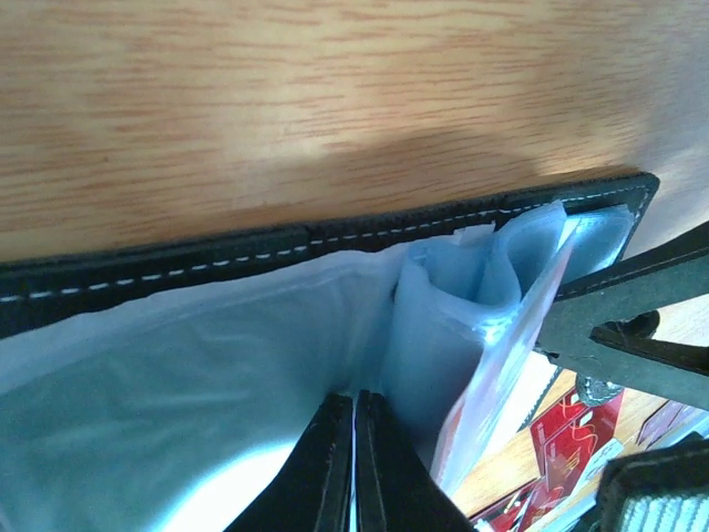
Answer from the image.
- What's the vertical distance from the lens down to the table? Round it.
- 5 cm.
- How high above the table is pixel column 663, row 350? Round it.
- 3 cm.
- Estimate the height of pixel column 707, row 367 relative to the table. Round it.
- 3 cm.
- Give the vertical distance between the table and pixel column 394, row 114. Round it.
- 0 cm.
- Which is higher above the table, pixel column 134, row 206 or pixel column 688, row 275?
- Pixel column 688, row 275.
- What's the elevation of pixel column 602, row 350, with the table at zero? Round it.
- 2 cm.
